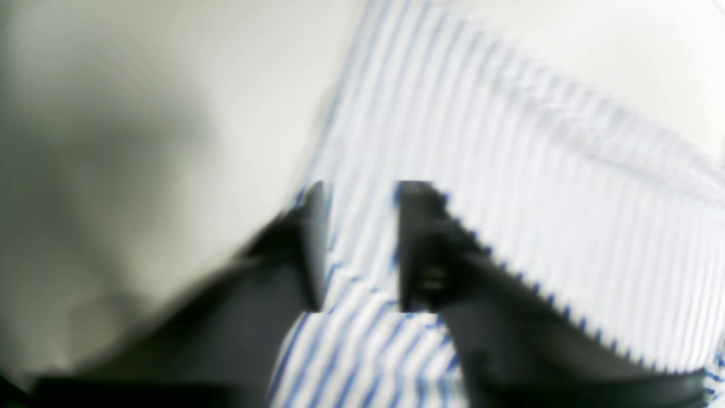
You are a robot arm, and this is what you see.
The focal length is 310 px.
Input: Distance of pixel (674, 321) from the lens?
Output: Roughly 247 millimetres.
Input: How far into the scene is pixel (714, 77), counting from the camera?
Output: Roughly 279 millimetres.
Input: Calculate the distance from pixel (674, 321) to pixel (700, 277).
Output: Roughly 46 millimetres.
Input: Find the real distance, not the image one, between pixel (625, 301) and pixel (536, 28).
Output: Roughly 236 millimetres.
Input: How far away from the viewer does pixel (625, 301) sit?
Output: Roughly 244 millimetres.
